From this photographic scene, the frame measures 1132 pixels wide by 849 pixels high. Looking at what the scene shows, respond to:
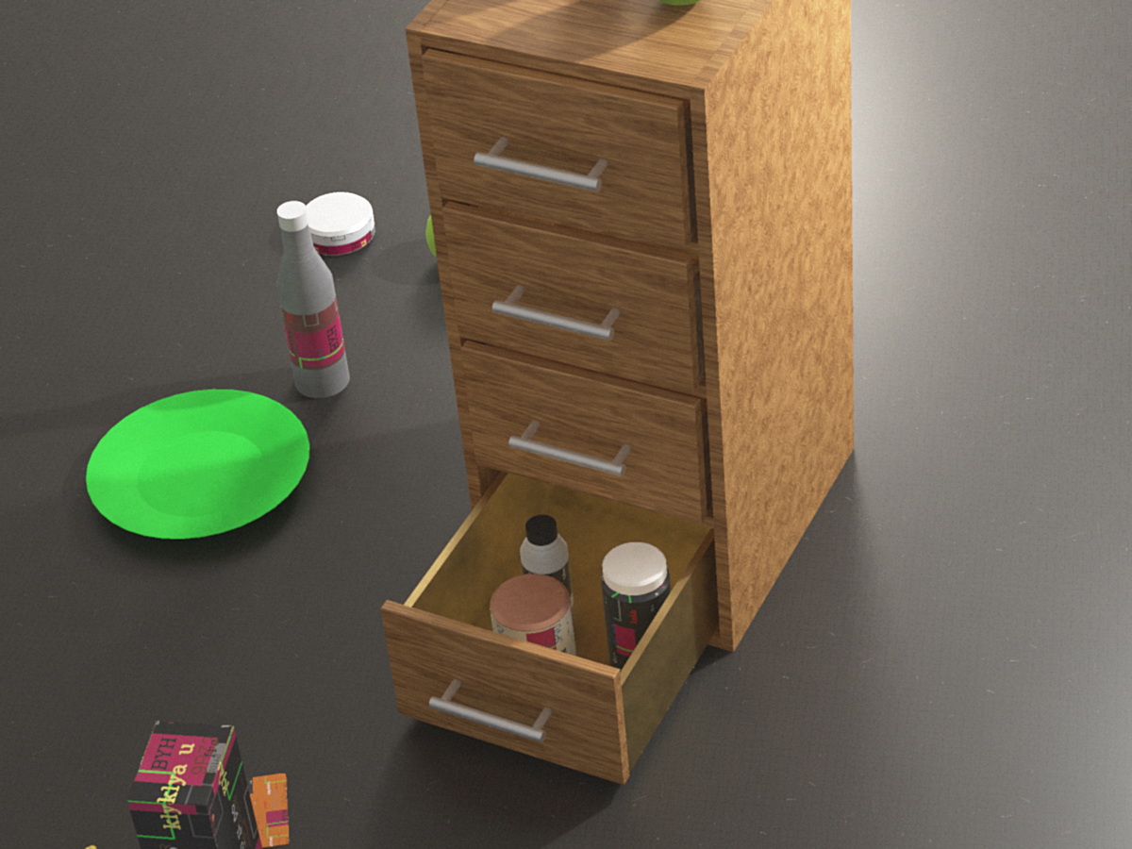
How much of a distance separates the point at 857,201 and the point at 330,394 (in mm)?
665

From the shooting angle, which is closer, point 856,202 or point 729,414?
point 729,414

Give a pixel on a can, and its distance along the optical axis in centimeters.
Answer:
[340,224], 300.7 centimeters

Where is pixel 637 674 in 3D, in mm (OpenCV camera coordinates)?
(64, 224, 2320)

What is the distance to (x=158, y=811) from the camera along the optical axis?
2177mm

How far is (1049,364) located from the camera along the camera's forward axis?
277.3 centimetres

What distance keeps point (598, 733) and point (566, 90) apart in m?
0.585

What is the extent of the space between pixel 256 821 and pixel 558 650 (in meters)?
0.315

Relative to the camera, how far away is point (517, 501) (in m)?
2.552

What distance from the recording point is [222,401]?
2809mm

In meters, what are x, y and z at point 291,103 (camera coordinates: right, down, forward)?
(-0.345, -0.404, 3.270)

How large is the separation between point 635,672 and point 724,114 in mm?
515

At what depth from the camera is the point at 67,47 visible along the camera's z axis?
3.413 meters

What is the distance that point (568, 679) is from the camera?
229.2cm

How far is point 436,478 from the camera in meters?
2.711

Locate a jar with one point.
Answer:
[631, 596]

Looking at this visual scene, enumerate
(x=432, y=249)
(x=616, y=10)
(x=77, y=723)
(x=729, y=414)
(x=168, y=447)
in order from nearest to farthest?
(x=616, y=10) → (x=729, y=414) → (x=77, y=723) → (x=168, y=447) → (x=432, y=249)

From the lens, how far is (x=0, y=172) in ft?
10.514

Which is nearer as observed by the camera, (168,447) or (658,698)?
(658,698)
